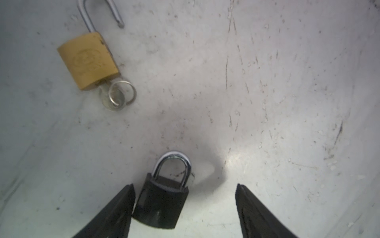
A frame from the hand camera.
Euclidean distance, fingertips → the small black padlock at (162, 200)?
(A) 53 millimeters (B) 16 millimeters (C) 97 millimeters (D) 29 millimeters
(B) 16 millimeters
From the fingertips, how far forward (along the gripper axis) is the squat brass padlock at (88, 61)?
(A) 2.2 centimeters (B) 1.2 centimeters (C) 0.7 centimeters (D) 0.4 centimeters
(A) 2.2 centimeters
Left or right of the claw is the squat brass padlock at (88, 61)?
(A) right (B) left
(B) left
